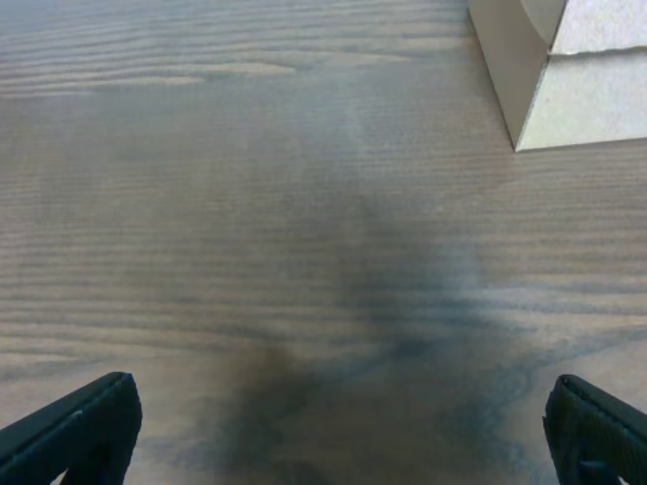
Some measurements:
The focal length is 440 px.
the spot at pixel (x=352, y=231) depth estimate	0.21 m.
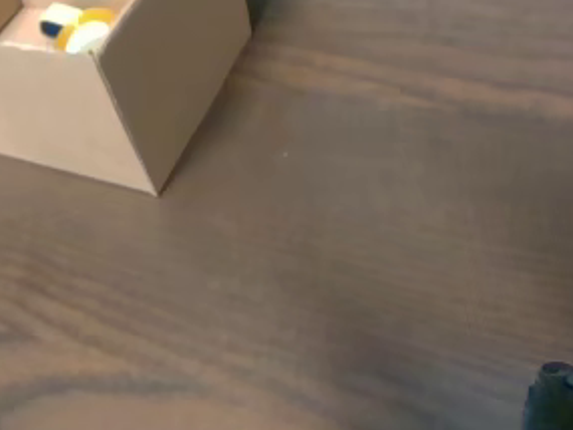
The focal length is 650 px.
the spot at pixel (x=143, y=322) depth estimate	0.30 m.
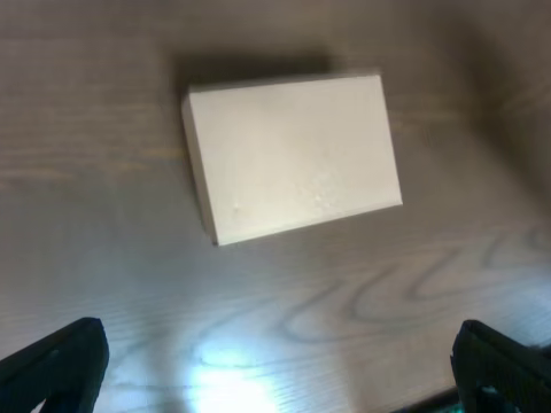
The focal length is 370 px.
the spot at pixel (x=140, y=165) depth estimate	0.40 m.
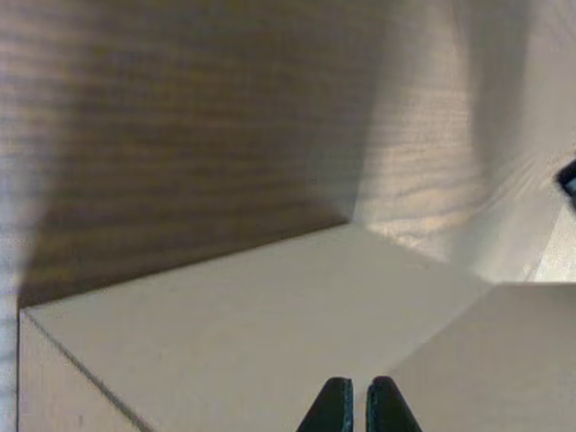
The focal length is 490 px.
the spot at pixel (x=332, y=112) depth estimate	0.25 m.
